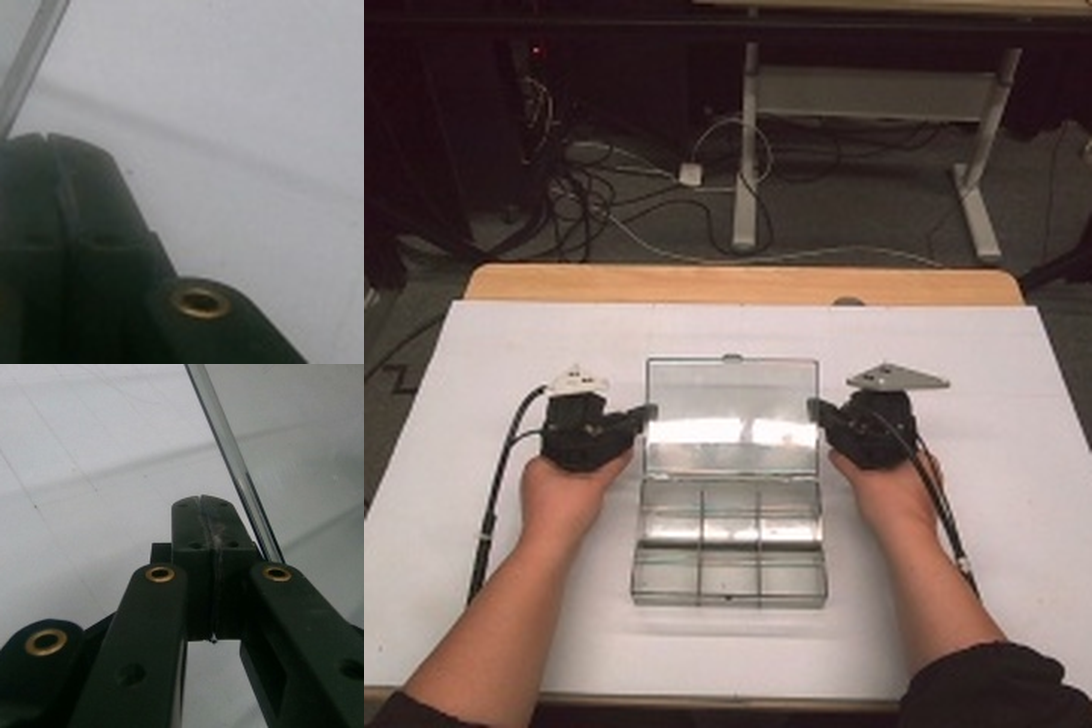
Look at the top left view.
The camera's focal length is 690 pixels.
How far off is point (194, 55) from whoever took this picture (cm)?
20.9 cm

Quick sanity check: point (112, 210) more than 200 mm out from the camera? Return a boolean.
False

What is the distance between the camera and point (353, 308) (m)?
0.160 m

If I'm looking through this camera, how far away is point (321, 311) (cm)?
15.8 cm

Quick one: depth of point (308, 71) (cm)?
20.7 cm

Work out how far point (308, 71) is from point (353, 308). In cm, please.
7.4 cm

